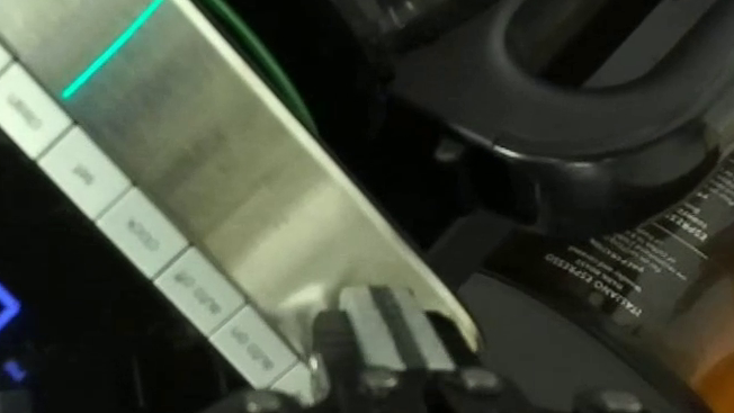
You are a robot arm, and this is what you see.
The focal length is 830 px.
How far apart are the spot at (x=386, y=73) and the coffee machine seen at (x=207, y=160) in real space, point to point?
6 cm.
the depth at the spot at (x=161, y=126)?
16 cm.
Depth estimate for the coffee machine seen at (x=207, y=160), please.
17 cm.
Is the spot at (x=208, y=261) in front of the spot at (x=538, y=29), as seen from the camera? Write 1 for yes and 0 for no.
1
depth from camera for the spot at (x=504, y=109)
20 cm.
